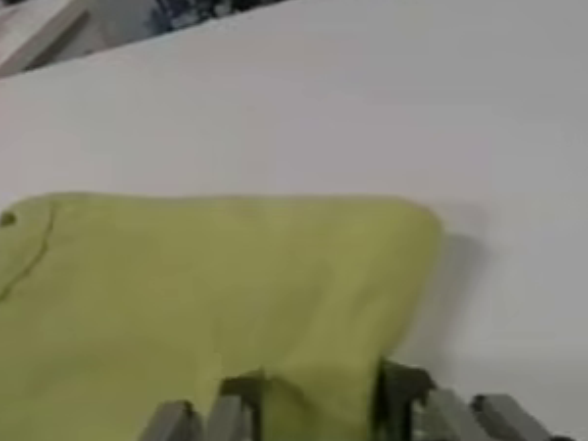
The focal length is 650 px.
In terms of distance from the camera, by what margin does the spot at pixel 51,73 exceed the spot at pixel 320,159?
=> Close to 292 millimeters.
In terms of distance from the camera, by what margin does the spot at pixel 20,49 exceed the spot at pixel 108,392?
=> Close to 533 millimeters.
In terms of distance from the camera, by what margin does the spot at pixel 569,114 exceed the spot at pixel 516,343?
=> Close to 83 millimeters.
How much distance separates the camera from the spot at pixel 79,175?
=> The depth is 466 millimeters.
Distance from the spot at pixel 108,392 to the spot at pixel 516,343?
=> About 167 millimeters.
